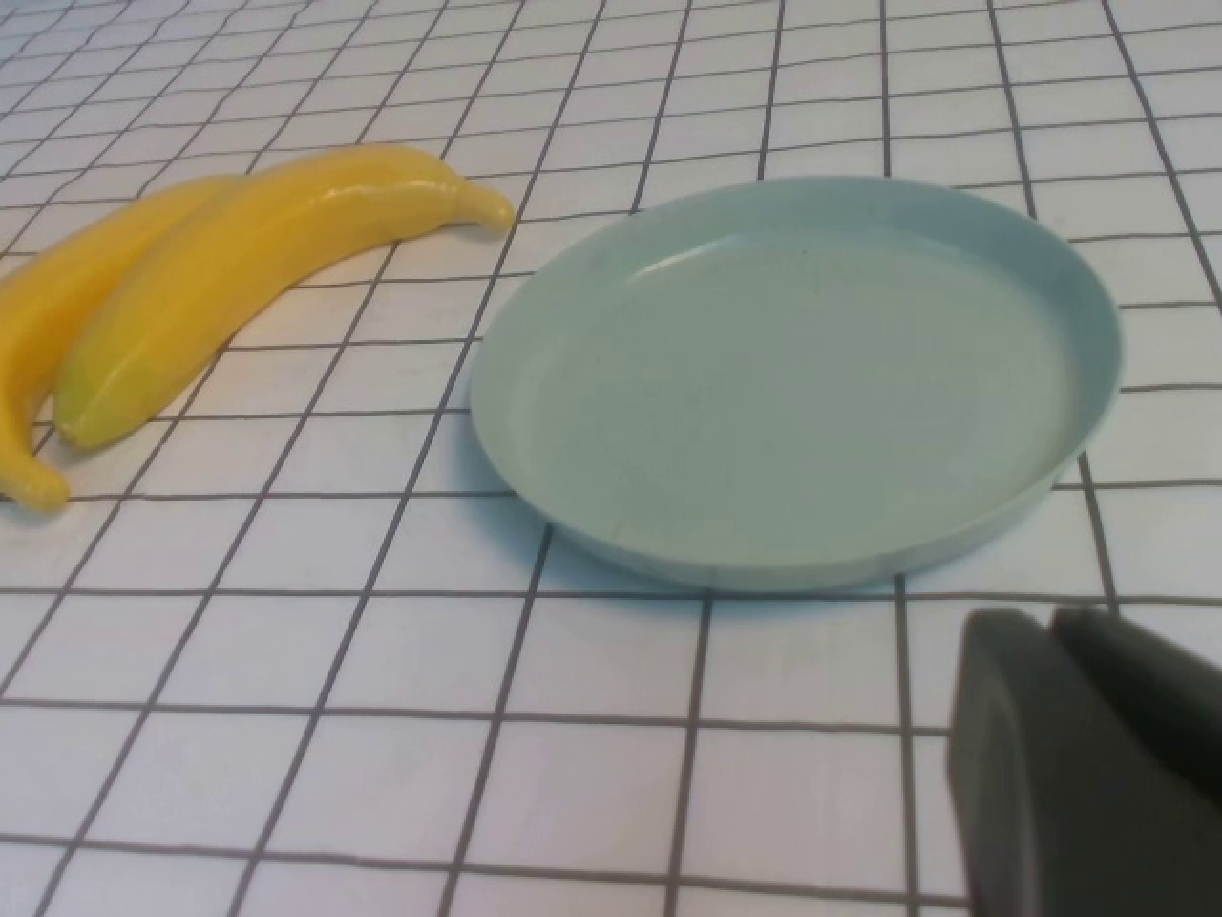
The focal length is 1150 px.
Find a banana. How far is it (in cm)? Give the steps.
Position in the image: (312, 211)
Opposite edges: (60, 374), (445, 167)
Span in the image = √((445 - 60)² + (374 - 167)²) = 437 px
Real span ≈ 16.6 cm
Depth = focal length × real span / span in the image = 1150 × 16.6 / 437 = 43.7 cm
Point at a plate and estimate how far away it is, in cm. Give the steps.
Position in the image: (795, 383)
Opposite edges: (472, 397), (1120, 371)
Span in the image = √((1120 - 472)² + (397 - 371)²) = 649 px
Real span ≈ 19.1 cm
Depth = focal length × real span / span in the image = 1150 × 19.1 / 649 = 33.8 cm
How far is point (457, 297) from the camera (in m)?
0.449
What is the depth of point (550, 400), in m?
0.379
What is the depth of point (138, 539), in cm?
37.1
